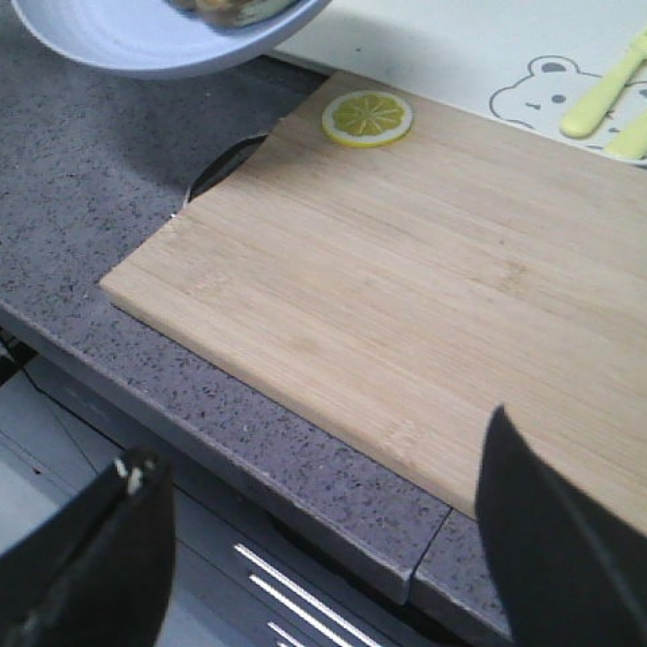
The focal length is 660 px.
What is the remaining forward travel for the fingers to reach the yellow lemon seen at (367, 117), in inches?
About 13.9 in
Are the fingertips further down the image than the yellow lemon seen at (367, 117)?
Yes
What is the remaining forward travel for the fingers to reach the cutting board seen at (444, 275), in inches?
About 9.3 in
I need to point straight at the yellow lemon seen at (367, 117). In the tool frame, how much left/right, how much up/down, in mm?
Right: 34 mm; up: 35 mm
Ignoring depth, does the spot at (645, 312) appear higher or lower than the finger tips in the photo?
Higher
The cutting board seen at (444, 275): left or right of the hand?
Right
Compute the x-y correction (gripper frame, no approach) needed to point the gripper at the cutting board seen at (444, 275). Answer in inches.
Right: 2.7 in; down: 1.4 in
